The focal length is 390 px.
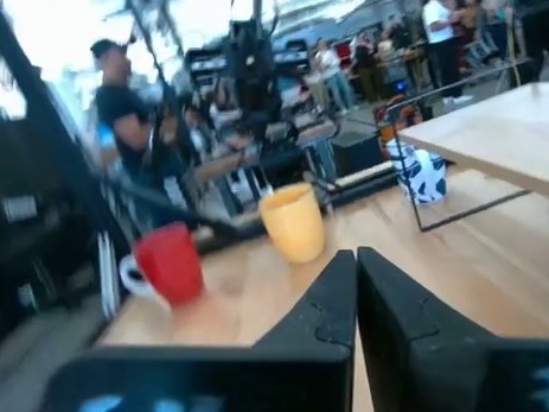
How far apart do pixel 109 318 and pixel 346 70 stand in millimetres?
3889

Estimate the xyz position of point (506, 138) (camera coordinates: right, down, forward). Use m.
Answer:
(0.202, -0.059, 0.315)

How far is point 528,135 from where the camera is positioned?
0.990ft

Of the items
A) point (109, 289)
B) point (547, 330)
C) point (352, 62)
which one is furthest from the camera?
point (352, 62)

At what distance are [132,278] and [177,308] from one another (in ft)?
0.335

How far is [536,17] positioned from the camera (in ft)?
9.981

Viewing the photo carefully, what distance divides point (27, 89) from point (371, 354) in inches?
31.33

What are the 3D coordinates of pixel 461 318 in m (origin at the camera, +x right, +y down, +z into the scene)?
(0.033, 0.020, 0.065)

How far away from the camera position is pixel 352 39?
3.982m

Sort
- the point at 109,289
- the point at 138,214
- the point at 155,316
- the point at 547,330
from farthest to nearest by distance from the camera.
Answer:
the point at 138,214, the point at 109,289, the point at 155,316, the point at 547,330

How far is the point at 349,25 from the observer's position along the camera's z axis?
396.3 cm

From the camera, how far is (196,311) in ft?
1.856

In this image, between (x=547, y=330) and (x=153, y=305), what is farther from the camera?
(x=153, y=305)

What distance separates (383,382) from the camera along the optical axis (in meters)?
0.076

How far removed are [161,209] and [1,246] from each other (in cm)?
33.9

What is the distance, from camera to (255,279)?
58.6 cm

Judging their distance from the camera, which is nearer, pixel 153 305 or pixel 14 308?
pixel 153 305

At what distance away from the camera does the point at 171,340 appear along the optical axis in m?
0.518

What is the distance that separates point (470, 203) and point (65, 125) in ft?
2.296

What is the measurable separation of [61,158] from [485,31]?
12.703ft

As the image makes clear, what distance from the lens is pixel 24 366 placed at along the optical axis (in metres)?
0.611

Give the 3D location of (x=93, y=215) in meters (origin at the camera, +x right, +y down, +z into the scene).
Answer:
(-0.332, 0.017, 0.754)
